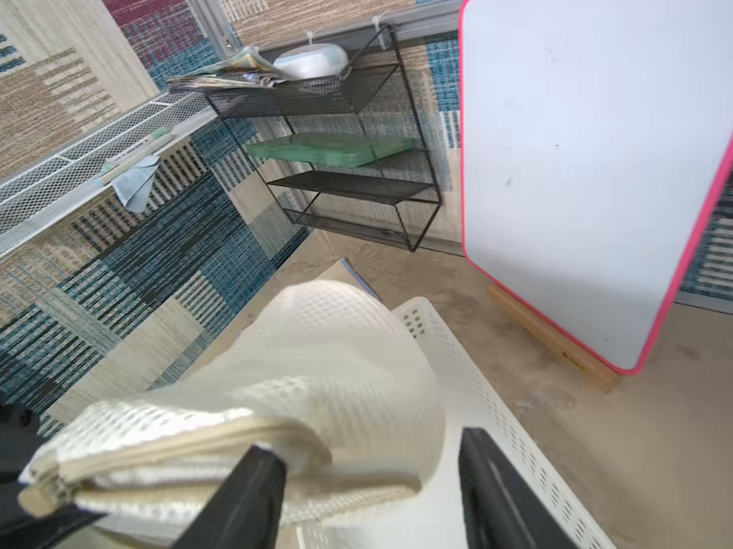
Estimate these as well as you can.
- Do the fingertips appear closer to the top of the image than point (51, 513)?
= yes
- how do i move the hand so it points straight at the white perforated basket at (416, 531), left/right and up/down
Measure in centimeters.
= right 5, then down 35
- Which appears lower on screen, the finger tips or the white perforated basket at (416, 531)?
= the white perforated basket at (416, 531)
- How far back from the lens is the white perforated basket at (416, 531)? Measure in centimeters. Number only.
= 40
